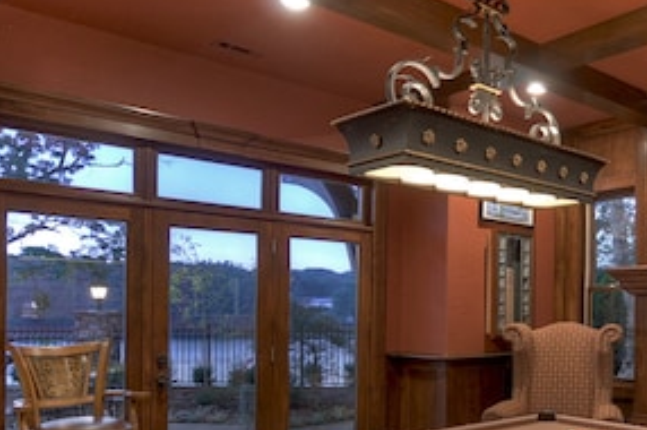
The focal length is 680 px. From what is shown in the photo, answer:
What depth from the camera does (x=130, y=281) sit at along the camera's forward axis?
478 cm

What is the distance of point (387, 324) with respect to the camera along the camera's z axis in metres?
5.90

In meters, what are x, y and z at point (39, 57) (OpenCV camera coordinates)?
(-1.58, -0.90, 4.55)

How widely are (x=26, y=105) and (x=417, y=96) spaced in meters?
2.70

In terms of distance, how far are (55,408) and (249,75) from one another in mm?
2556

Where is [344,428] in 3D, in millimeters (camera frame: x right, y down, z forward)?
(201, 1758, 5617)

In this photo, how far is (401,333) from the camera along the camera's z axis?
5.84m

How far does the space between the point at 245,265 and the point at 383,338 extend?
1381mm

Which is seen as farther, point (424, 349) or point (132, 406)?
point (424, 349)

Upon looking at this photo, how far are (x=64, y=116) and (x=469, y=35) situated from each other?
2452 millimetres

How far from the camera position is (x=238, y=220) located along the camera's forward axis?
205 inches

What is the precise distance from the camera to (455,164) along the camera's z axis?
249 cm

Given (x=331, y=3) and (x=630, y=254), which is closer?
(x=331, y=3)

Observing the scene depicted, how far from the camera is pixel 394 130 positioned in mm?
2460

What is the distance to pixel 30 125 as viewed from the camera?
4.53 metres

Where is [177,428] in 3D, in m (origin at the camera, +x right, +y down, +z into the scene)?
(-0.93, 1.45, 4.88)

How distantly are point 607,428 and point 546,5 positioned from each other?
2.34 m

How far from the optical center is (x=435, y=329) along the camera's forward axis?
550cm

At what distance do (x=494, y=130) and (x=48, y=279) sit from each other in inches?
121

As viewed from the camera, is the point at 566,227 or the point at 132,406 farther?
the point at 566,227

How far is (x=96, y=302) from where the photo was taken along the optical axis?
4698mm

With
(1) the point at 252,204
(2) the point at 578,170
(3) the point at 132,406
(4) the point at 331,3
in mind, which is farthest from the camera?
(1) the point at 252,204

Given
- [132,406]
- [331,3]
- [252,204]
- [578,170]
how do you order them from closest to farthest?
[578,170], [331,3], [132,406], [252,204]
